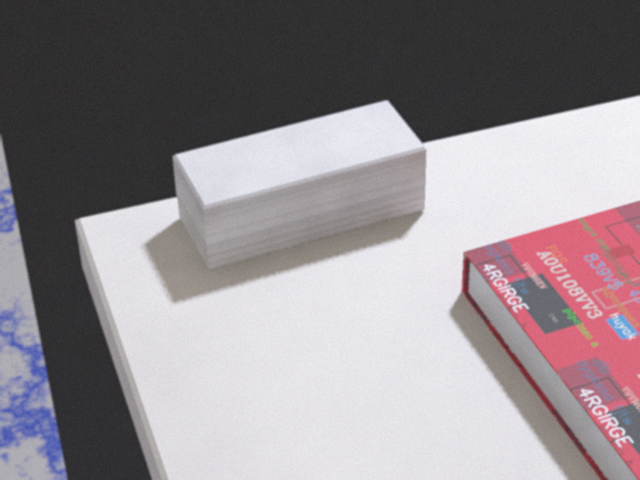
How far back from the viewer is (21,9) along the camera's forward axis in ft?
2.737

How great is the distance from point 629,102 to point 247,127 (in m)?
0.309

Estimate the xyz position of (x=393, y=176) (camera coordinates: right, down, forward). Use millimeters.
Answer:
(30, -26, 611)

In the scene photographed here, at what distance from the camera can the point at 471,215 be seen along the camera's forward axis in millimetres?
627

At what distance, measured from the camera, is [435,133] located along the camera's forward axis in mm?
987

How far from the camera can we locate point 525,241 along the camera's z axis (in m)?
0.580

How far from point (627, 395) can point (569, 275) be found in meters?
0.064

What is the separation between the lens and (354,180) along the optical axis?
0.604 meters

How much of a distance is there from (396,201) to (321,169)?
0.130 feet

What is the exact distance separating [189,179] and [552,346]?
16.1cm

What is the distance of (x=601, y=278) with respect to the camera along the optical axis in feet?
1.845

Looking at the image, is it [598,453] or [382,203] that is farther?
[382,203]

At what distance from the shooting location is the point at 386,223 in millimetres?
624

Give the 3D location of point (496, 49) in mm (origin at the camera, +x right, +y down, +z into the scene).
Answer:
(113, -122, 960)

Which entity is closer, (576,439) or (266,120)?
(576,439)

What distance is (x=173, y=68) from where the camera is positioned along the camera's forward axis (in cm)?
89.0

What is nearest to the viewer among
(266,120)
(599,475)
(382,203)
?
(599,475)

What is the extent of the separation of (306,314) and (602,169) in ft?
0.513

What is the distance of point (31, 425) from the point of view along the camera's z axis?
1455 mm

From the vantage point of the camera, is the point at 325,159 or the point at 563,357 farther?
the point at 325,159

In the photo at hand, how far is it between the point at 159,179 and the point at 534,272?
0.416 meters

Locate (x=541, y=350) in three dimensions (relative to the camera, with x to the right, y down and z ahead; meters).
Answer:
(0.079, 0.039, 0.533)

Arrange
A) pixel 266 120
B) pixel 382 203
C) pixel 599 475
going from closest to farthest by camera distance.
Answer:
pixel 599 475 < pixel 382 203 < pixel 266 120
